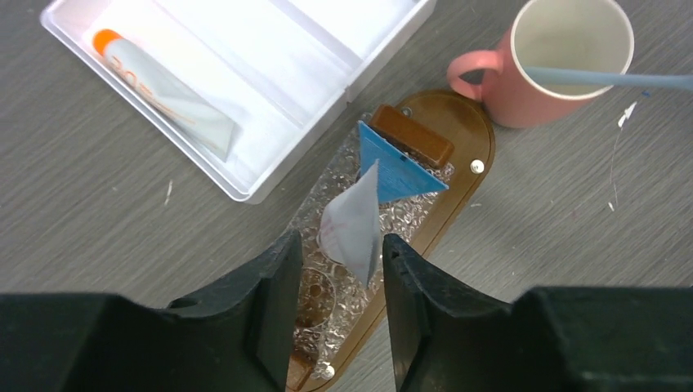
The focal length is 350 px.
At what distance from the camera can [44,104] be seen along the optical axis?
36.2cm

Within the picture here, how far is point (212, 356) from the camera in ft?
0.185

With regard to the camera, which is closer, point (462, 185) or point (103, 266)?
point (462, 185)

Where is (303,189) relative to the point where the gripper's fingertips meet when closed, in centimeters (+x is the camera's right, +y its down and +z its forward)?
(-3.9, -2.6, 19.1)

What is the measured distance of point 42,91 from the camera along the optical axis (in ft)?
1.192

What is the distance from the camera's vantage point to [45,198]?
35.1 cm

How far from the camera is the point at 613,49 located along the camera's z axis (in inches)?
9.70

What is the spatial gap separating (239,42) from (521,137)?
29.4cm

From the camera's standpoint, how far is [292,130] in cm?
34.2

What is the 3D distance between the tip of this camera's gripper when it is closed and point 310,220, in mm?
96

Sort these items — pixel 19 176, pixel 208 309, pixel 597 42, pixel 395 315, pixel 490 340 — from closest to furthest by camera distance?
pixel 490 340 → pixel 208 309 → pixel 395 315 → pixel 597 42 → pixel 19 176

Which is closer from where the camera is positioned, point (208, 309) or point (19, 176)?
point (208, 309)

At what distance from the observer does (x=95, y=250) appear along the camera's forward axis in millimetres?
342

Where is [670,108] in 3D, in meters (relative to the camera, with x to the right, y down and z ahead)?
(0.308, -0.086, 0.332)

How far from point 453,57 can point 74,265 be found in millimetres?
425

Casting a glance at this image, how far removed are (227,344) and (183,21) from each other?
39.4 centimetres

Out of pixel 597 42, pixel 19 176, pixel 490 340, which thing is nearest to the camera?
pixel 490 340

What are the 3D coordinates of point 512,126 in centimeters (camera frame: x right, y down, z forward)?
(15.3, -6.5, 32.2)

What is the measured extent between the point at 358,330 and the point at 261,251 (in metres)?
0.116

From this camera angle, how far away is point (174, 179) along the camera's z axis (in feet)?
1.138

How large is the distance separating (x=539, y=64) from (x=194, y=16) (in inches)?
13.42

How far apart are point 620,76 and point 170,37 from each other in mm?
391

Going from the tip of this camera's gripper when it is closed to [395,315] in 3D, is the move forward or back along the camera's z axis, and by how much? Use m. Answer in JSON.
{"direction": "back", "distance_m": 0.037}

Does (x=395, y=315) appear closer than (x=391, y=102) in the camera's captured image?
Yes

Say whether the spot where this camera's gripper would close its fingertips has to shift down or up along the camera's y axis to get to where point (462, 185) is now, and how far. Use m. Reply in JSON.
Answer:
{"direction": "up", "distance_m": 0.029}

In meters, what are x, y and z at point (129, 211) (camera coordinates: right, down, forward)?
(-0.213, 0.013, 0.345)

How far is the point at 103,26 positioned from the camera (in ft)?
1.188
